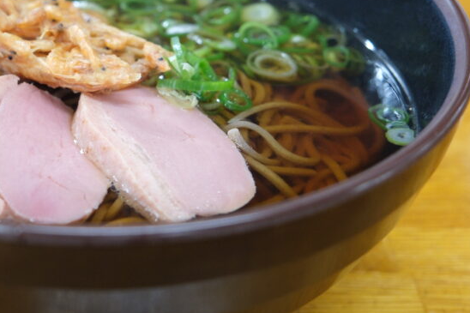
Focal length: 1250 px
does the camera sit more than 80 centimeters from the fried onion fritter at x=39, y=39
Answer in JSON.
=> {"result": false}
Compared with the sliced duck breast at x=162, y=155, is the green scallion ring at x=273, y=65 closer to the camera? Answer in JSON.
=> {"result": false}
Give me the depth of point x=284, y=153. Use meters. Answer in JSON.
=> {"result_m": 0.336}
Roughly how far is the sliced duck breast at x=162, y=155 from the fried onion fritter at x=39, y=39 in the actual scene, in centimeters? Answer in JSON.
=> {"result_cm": 6.0}
